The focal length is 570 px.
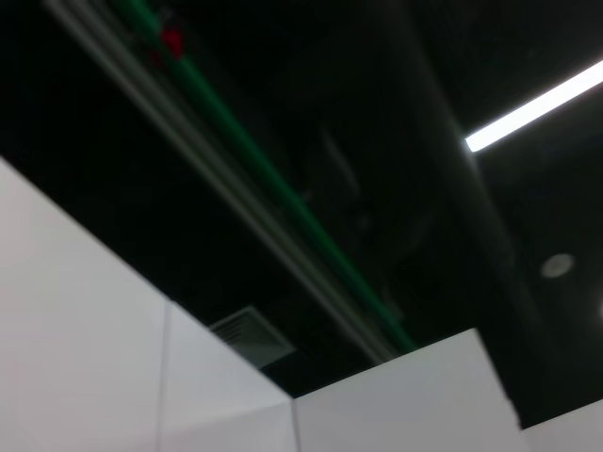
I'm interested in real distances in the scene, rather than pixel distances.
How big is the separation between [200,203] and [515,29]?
5.624 ft

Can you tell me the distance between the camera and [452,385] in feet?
3.608

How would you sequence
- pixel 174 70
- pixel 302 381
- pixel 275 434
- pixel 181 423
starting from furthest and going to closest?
pixel 302 381, pixel 174 70, pixel 275 434, pixel 181 423

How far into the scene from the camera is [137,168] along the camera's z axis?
2.489 m

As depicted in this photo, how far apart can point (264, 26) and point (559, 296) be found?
3.138 metres

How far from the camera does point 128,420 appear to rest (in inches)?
29.50

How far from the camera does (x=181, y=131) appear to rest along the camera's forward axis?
7.648ft

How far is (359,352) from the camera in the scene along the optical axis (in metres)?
3.966

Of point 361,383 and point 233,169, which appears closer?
point 361,383

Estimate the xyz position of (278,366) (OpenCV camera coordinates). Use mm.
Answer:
(-114, 935, 3882)

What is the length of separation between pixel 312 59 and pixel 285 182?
62.9cm

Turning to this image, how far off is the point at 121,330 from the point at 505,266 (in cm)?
343.9

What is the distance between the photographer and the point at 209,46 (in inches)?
89.85

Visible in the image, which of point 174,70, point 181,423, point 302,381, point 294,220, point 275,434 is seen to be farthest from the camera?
point 302,381

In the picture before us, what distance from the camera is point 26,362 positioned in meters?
0.645

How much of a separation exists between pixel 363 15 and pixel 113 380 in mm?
1974

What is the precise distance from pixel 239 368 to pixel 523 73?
247.9 cm

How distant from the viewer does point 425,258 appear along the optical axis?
3.627 m

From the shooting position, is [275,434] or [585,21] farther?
[585,21]

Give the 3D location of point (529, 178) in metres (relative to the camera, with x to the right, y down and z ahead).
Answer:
(1.369, -0.295, 3.389)

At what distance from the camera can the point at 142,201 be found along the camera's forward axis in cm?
262.4

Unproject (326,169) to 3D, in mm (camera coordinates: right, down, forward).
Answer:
(156, -295, 2870)

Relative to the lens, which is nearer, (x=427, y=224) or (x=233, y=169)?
(x=233, y=169)
